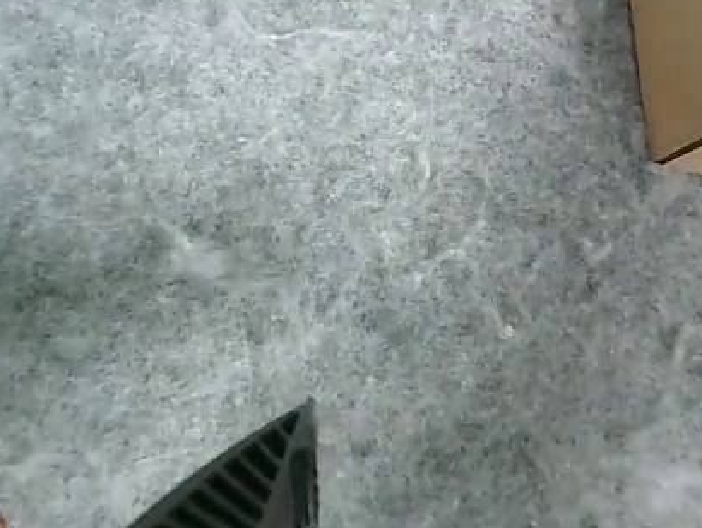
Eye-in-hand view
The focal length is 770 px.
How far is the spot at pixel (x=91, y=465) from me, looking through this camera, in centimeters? 16.4 cm
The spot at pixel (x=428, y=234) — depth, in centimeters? 20.9 cm
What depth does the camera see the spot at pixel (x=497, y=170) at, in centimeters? 22.3 cm
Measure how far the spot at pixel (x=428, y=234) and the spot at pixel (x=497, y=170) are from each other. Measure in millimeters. 31 mm
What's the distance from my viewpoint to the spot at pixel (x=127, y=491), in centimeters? 16.5 cm
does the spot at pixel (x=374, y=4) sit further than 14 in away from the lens no
